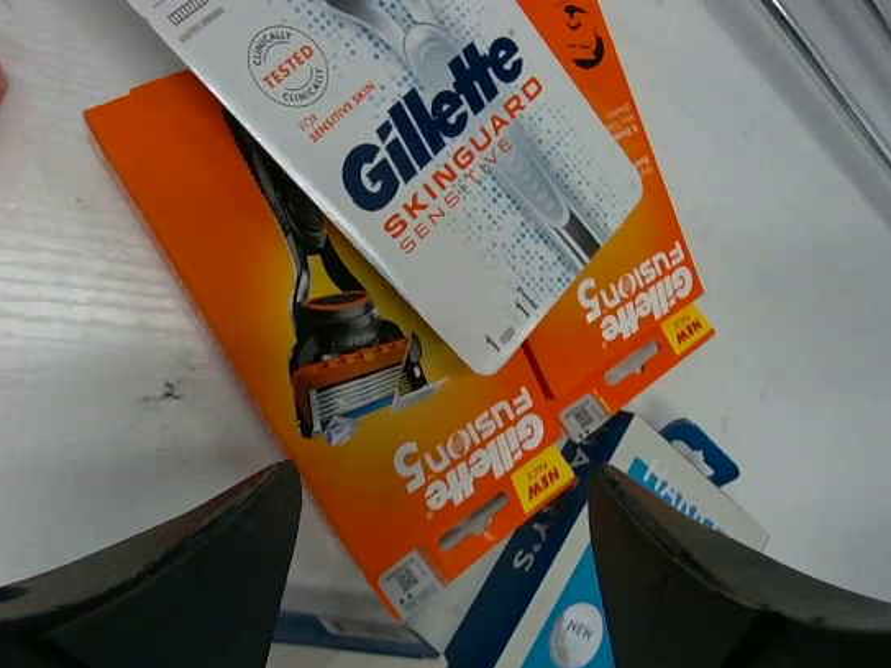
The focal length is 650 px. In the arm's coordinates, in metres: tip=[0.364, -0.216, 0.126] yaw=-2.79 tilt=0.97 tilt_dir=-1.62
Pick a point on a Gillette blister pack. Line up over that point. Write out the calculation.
Gillette blister pack: pixel (429, 122)
Spot straight below the gripper: (333, 445)
Error right in the image ~ 0.022 m
Error up in the image ~ 0.106 m
Image right, in the arm's axes = (cos(yaw), sin(yaw)) = (cos(-2.79), sin(-2.79)) = (-0.939, -0.344)
Image up, in the arm's axes = (-sin(yaw), cos(yaw)) = (0.344, -0.939)
Move = error right * image right + error up * image up = 0.022 * (-0.939, -0.344) + 0.106 * (0.344, -0.939) = (0.016, -0.107) m
Target = tip + move = (0.364, -0.216) + (0.016, -0.107) = (0.380, -0.323) m
Distance to move = sqrt(0.016**2 + (-0.107)**2) = 0.108 m
Already lined up (within 0.02 m)? 0.108 >= 0.02, so no
